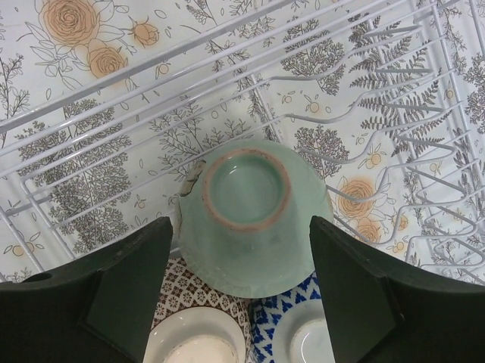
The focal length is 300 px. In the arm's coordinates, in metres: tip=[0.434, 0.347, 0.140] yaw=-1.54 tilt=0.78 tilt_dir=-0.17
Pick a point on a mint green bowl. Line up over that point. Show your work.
Mint green bowl: pixel (250, 198)
Where the gripper would land: (234, 215)
Gap right in the image: about 0.010 m
Gap up in the image: about 0.008 m
Image right, in the arm's axes = (cos(yaw), sin(yaw)) = (cos(-1.54), sin(-1.54)) = (0.031, -1.000)
Image up, in the arm's axes = (-sin(yaw), cos(yaw)) = (1.000, 0.031)
Move = gap right * image right + gap up * image up = 0.010 * (0.031, -1.000) + 0.008 * (1.000, 0.031) = (0.008, -0.010) m
Goal = tip + move = (0.434, 0.347) + (0.008, -0.010) = (0.442, 0.337) m
Distance to move = sqrt(0.008^2 + (-0.010)^2) = 0.013 m
Lined up before moving (within 0.02 m)? 0.013 < 0.02, so yes
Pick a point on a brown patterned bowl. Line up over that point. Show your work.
Brown patterned bowl: pixel (199, 321)
Where the gripper would land: (234, 215)
Gap right in the image: about -0.020 m
Gap up in the image: about -0.072 m
Image right, in the arm's axes = (cos(yaw), sin(yaw)) = (cos(-1.54), sin(-1.54)) = (0.031, -1.000)
Image up, in the arm's axes = (-sin(yaw), cos(yaw)) = (1.000, 0.031)
Move = gap right * image right + gap up * image up = -0.020 * (0.031, -1.000) + (-0.072) * (1.000, 0.031) = (-0.073, 0.018) m
Goal = tip + move = (0.434, 0.347) + (-0.073, 0.018) = (0.361, 0.365) m
Distance to move = sqrt((-0.073)^2 + 0.018^2) = 0.075 m
Lined up before moving (within 0.02 m)? 0.075 >= 0.02, so no
